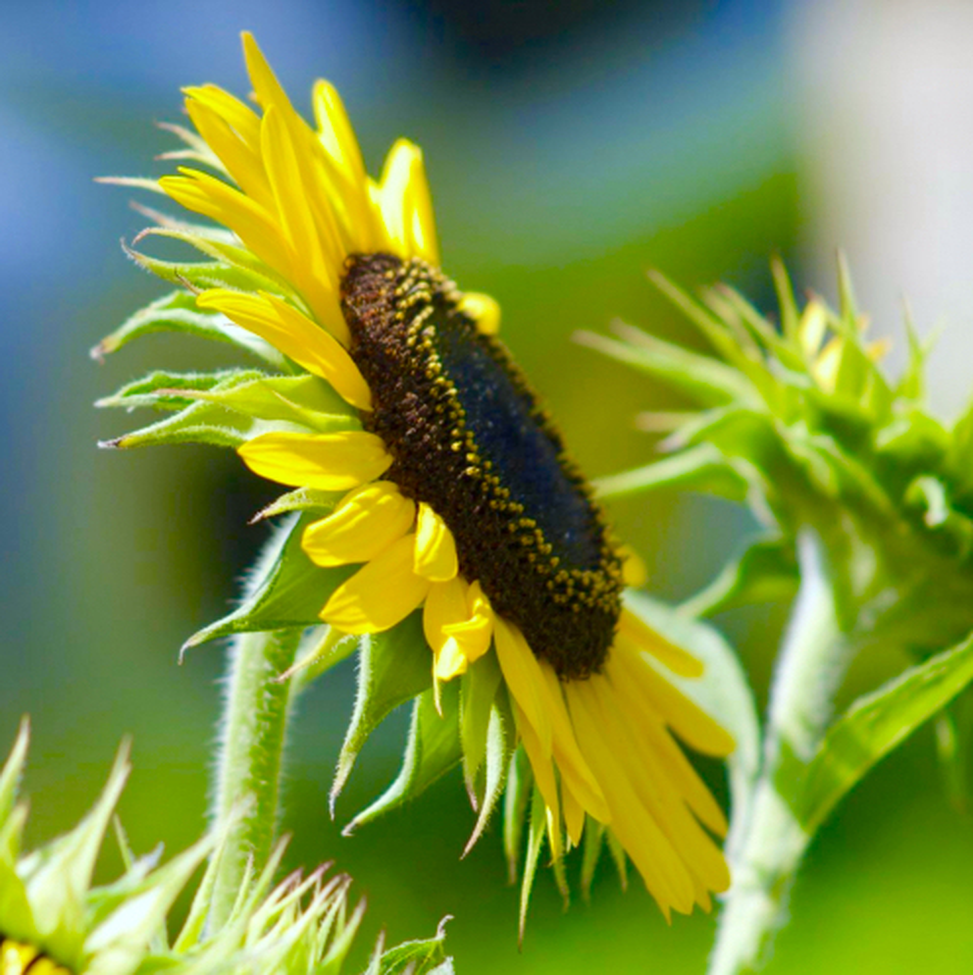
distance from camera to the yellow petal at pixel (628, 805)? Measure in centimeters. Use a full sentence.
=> The yellow petal at pixel (628, 805) appears at a camera distance of 31.0 cm.
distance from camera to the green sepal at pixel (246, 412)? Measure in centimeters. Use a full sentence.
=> The green sepal at pixel (246, 412) appears at a camera distance of 27.6 cm.
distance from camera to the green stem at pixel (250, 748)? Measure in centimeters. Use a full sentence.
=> The green stem at pixel (250, 748) appears at a camera distance of 29.1 cm.
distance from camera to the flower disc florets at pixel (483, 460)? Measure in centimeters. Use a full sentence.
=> The flower disc florets at pixel (483, 460) appears at a camera distance of 30.3 cm.
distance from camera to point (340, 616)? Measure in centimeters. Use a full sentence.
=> Point (340, 616) appears at a camera distance of 27.0 cm.
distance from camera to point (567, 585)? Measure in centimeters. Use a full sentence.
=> Point (567, 585) appears at a camera distance of 31.1 cm.
